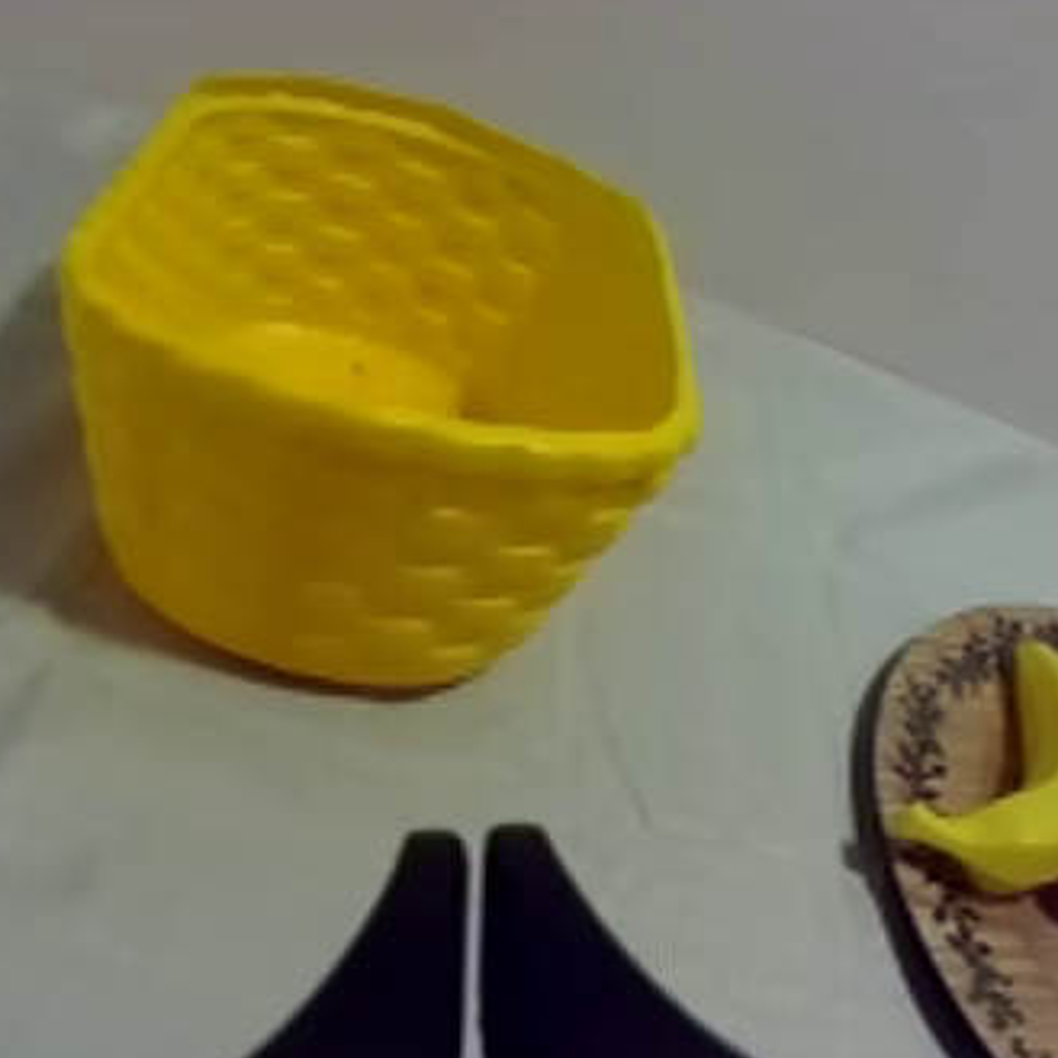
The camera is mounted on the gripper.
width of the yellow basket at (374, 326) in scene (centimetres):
17
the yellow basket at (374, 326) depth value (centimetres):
53
